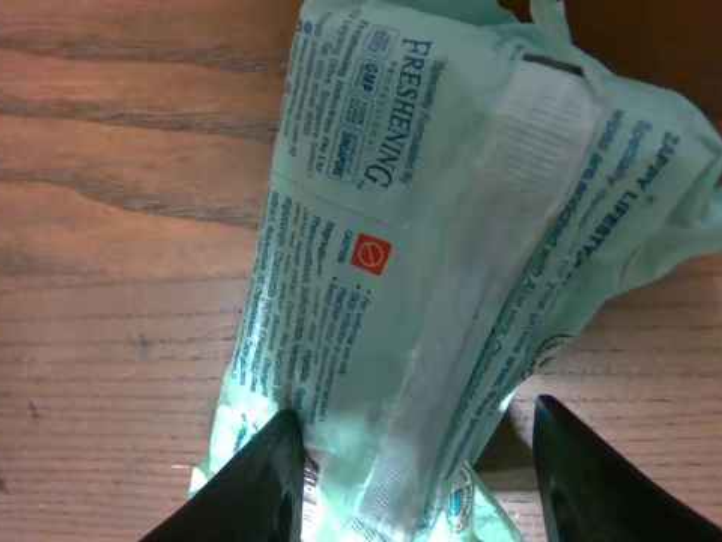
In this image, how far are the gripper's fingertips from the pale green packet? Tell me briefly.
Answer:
The separation between the fingertips and the pale green packet measures 5.5 cm.
